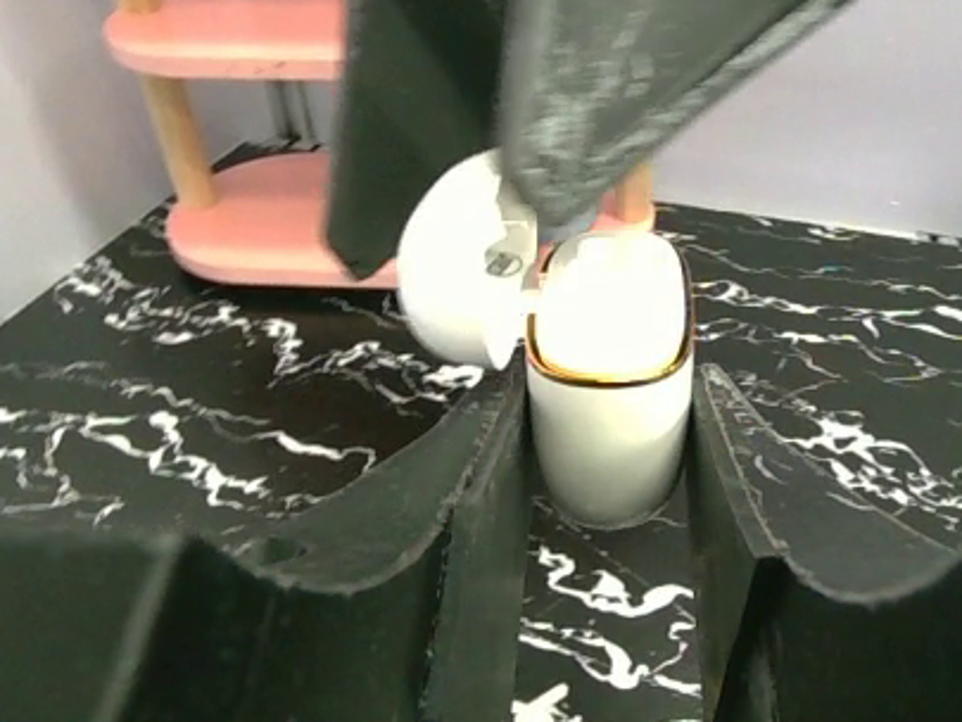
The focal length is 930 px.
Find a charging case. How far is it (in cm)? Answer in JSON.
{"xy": [602, 307], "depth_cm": 11.7}
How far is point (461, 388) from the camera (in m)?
0.628
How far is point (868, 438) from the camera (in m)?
0.589
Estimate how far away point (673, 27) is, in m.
0.139
